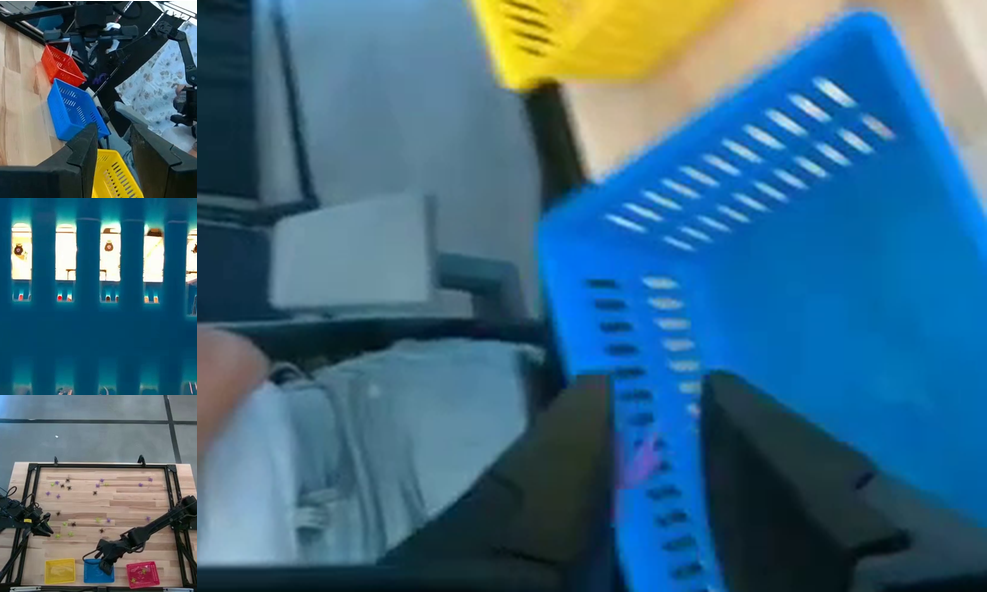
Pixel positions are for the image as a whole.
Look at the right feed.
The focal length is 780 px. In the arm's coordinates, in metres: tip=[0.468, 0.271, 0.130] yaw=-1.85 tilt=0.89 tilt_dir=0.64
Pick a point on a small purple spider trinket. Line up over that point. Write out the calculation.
Small purple spider trinket: pixel (644, 467)
Where the gripper would land: (977, 388)
Gap right in the image ≈ -0.068 m
Gap up in the image ≈ -0.021 m
Image right, in the arm's axes = (cos(yaw), sin(yaw)) = (cos(-1.85), sin(-1.85)) = (-0.276, -0.961)
Image up, in the arm's axes = (-sin(yaw), cos(yaw)) = (0.961, -0.276)
Move = gap right × image right + gap up × image up = -0.068 × (-0.276, -0.961) + (-0.021) × (0.961, -0.276) = (-0.001, 0.071) m
New position = tip + move = (0.468, 0.271) + (-0.001, 0.071) = (0.467, 0.342) m
Length of the move = √((-0.001)² + 0.071²) = 0.071 m
Lined up already (within 0.02 m)? 0.071 ≥ 0.02, so no
